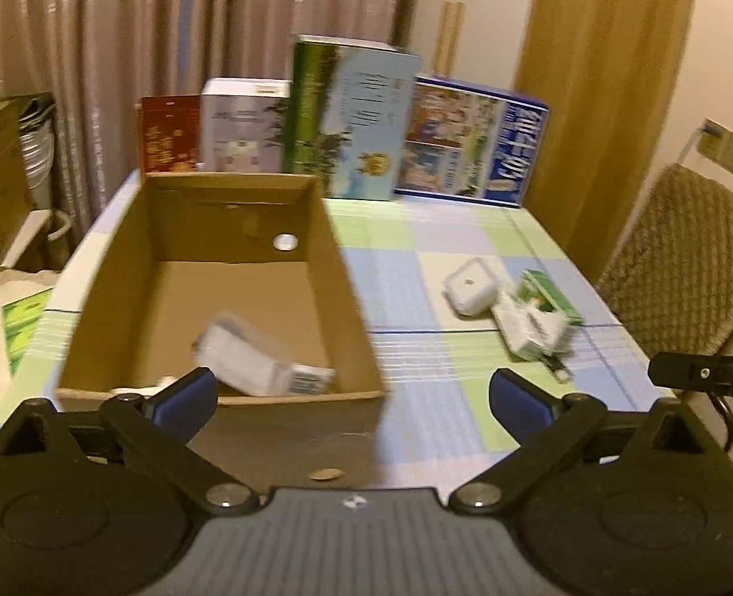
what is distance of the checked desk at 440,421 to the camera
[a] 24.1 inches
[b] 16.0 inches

[b]

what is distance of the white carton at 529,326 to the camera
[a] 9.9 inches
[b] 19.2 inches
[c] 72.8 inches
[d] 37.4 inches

[b]

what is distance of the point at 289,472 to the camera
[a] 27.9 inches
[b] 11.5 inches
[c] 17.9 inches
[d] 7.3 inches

[b]

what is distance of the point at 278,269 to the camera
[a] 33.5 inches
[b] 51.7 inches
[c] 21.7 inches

[c]

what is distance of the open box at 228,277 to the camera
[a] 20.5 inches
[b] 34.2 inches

[a]

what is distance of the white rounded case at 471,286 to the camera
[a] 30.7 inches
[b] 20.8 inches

[b]

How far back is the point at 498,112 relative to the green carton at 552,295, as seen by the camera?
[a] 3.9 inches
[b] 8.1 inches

[b]

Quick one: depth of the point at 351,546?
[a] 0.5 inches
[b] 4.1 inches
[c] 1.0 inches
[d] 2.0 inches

[d]

